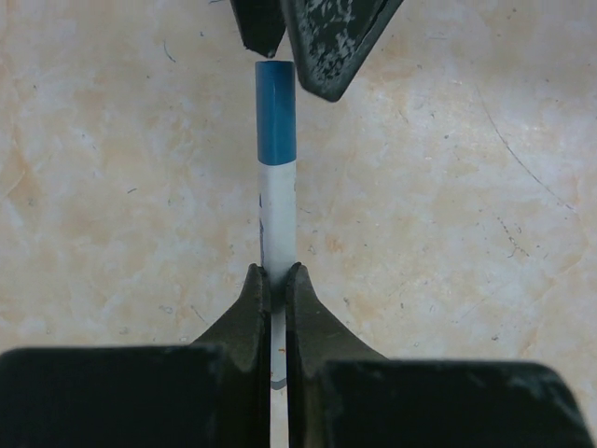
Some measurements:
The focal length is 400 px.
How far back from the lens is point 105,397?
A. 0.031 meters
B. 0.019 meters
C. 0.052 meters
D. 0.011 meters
A

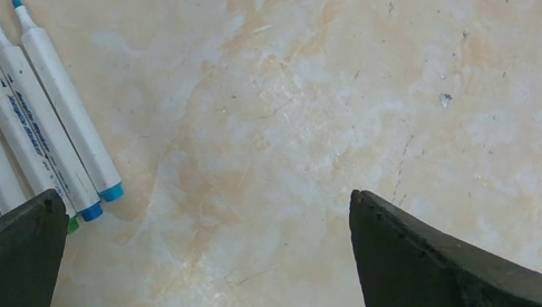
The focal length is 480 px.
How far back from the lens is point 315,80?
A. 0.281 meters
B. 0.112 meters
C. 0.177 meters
A

